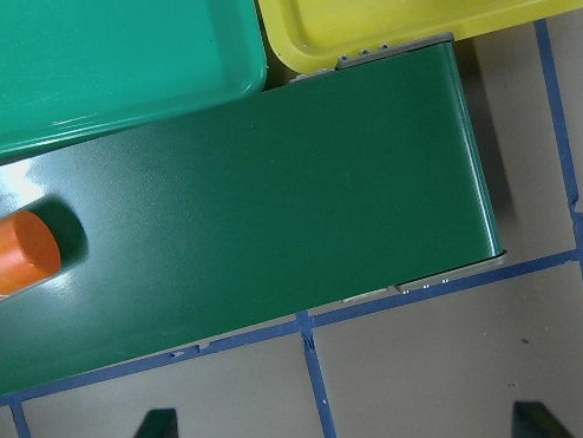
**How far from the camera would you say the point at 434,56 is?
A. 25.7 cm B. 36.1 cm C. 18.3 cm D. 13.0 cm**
B

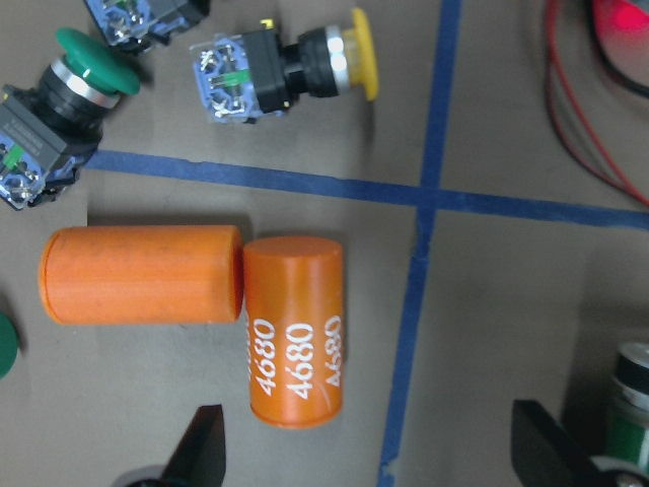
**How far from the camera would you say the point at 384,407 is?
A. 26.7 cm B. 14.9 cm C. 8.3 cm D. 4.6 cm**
A

